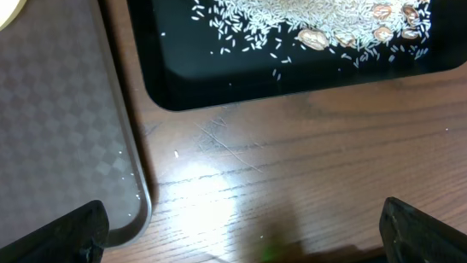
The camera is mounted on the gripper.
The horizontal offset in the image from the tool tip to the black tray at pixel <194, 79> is 4 cm to the left.
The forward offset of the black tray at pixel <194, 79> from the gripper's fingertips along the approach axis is 18 cm.
